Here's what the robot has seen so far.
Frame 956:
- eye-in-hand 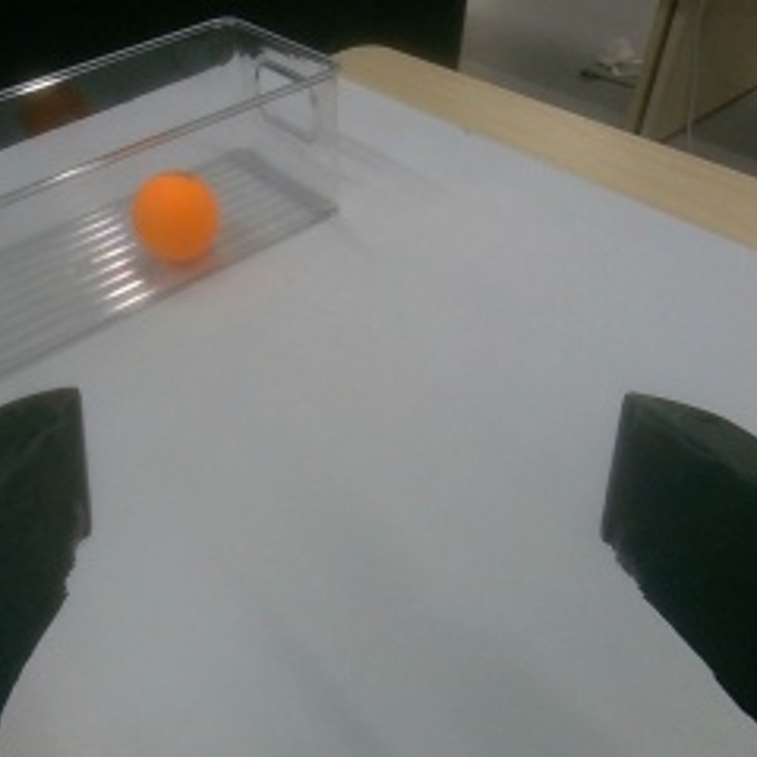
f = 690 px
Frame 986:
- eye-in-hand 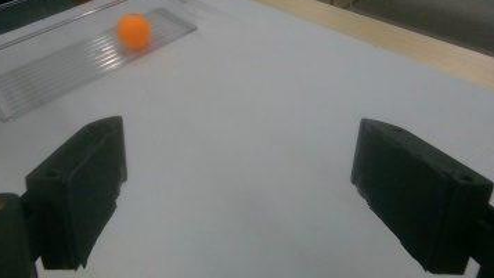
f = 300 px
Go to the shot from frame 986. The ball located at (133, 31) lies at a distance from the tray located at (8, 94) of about 0.15 m.
